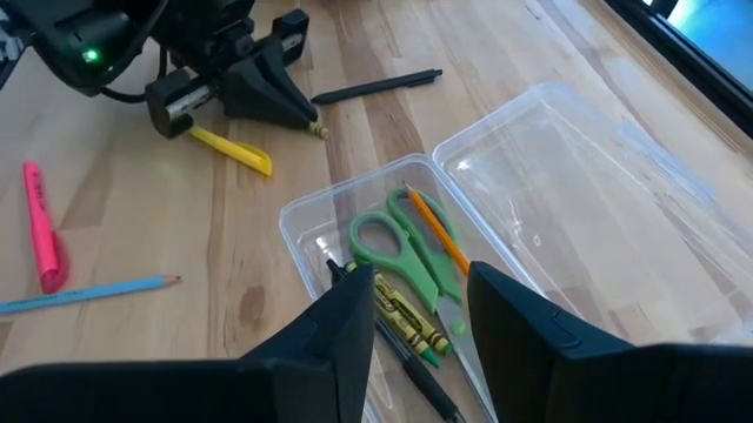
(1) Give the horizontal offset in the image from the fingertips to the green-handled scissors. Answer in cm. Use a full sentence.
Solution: Measured sideways from the fingers, the position of the green-handled scissors is 1.8 cm right.
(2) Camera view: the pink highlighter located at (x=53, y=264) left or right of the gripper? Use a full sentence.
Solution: Relative to the end effector, the pink highlighter falls on the left.
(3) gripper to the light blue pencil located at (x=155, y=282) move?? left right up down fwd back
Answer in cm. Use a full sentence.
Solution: Relative to the gripper's fingertips, the light blue pencil located at (x=155, y=282) is positioned 17.2 cm left, 8.4 cm down and 13.9 cm forward.
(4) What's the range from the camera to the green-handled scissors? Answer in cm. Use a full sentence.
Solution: As far as I can tell, the green-handled scissors are 28.1 cm from the camera.
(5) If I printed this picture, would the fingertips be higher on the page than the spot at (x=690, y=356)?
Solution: Yes.
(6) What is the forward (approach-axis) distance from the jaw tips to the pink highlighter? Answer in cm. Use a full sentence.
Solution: Looking down the gripper's axis, the fingertips are behind the pink highlighter by 14.1 cm.
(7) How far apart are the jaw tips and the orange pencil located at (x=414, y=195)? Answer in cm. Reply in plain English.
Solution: Distance from the fingertips to the orange pencil located at (x=414, y=195): 20.3 cm.
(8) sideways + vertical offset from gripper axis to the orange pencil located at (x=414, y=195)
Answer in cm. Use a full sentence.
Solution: To center the orange pencil located at (x=414, y=195) on the tool axis, the gripper moves 1.5 cm right and 3.8 cm down.
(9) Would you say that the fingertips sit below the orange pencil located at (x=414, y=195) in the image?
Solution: Yes.
